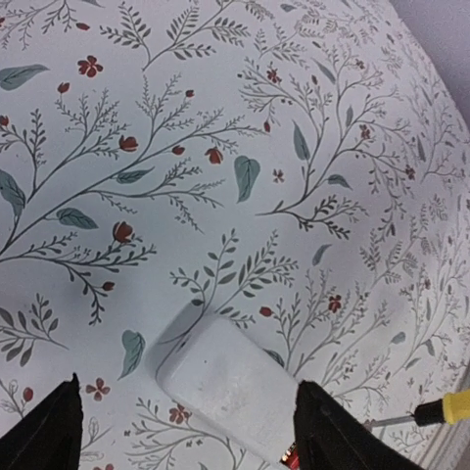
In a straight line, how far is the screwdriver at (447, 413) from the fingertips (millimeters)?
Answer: The straight-line distance between the gripper tips and the screwdriver at (447, 413) is 142 millimeters.
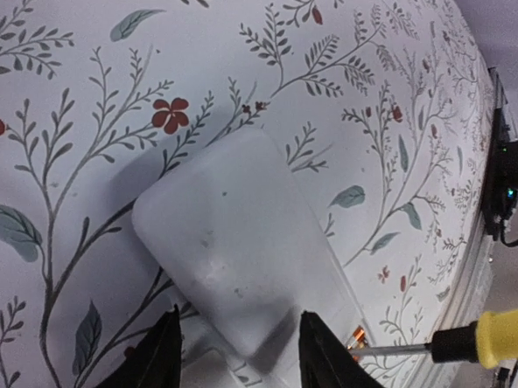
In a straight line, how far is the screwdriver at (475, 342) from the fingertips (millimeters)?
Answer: The straight-line distance between the gripper tips and the screwdriver at (475, 342) is 78 millimeters.
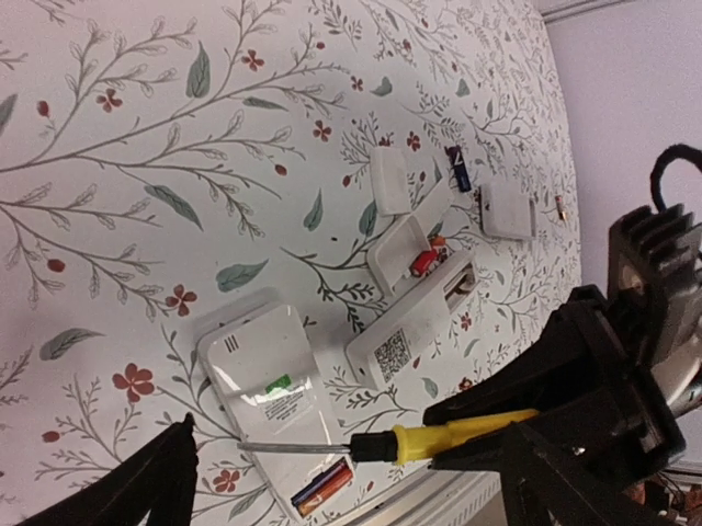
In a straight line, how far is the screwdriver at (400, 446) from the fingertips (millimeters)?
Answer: The straight-line distance between the gripper tips and the screwdriver at (400, 446) is 58 millimeters.
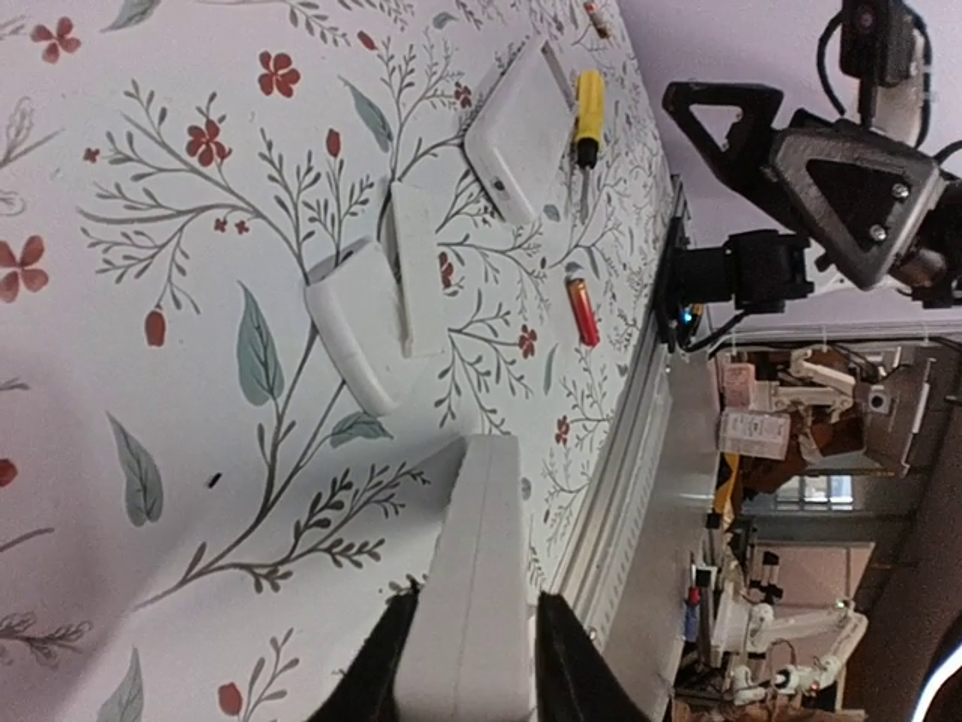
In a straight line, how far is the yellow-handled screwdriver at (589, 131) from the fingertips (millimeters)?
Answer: The straight-line distance between the gripper tips and the yellow-handled screwdriver at (589, 131) is 313 millimeters.
